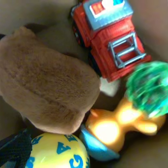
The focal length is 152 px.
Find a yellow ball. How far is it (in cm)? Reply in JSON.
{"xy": [59, 151], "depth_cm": 12.4}
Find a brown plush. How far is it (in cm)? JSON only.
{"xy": [45, 88], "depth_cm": 11.5}
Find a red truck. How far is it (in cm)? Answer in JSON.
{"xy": [112, 39], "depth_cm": 13.9}
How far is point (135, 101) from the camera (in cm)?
14.1
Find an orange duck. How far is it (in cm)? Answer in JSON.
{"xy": [121, 123], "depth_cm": 16.0}
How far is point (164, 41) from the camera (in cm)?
14.2
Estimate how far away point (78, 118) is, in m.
0.128
